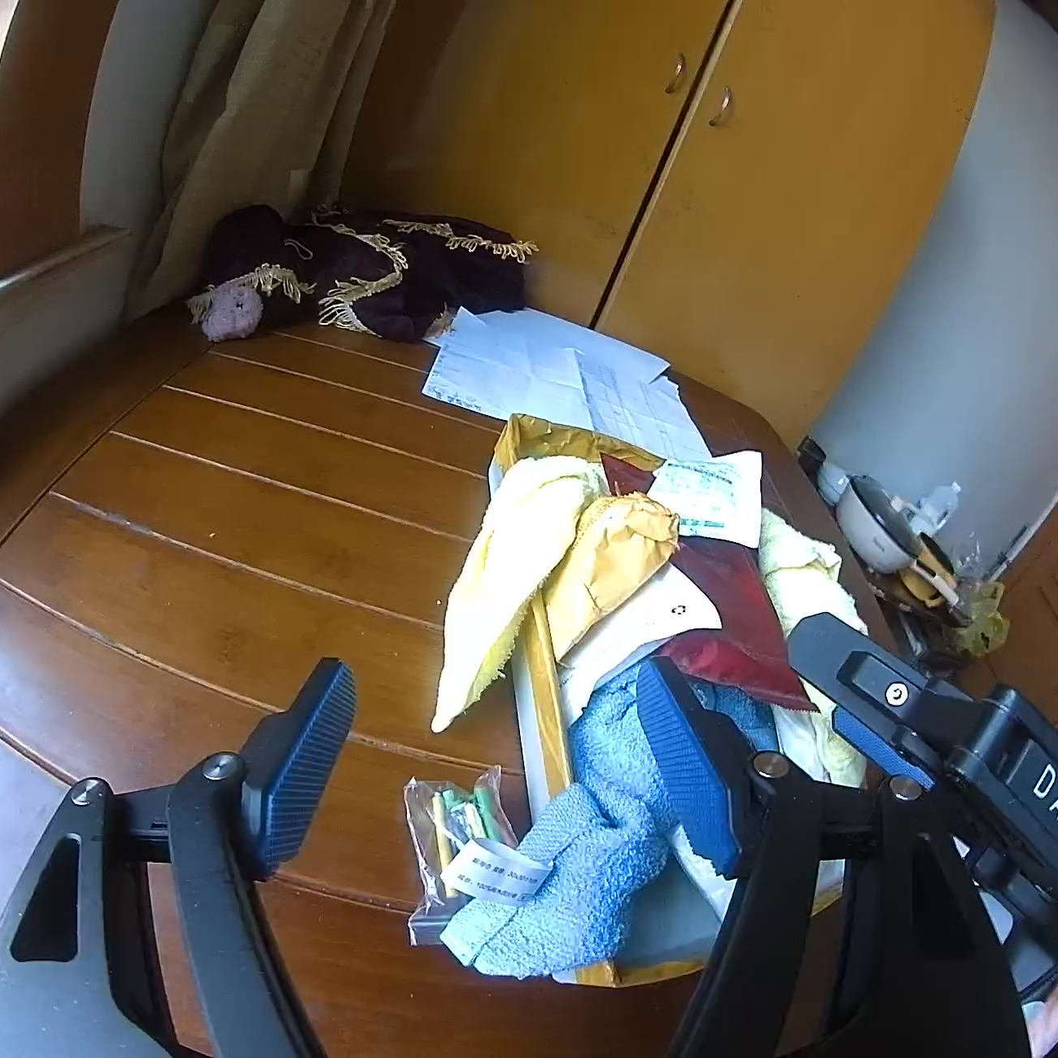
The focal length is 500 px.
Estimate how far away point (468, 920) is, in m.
0.126
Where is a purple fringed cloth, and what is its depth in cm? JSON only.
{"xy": [374, 269], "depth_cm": 41.7}
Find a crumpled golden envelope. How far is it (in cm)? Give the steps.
Location: (618, 562)
Edge pixels: (545, 609), (662, 505)
Size in pixels = √((662 − 545)² + (609 − 505)²) = 157 px
True size ≈ 6.0 cm
Depth = focal length × true size ÷ size in pixels = 500 × 6.0 ÷ 157 = 19.1 cm
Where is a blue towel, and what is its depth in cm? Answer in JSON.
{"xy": [602, 815], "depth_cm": 14.0}
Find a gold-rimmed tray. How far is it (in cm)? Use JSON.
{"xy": [541, 676], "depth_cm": 17.8}
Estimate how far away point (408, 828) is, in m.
0.158
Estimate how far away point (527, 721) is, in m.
0.192
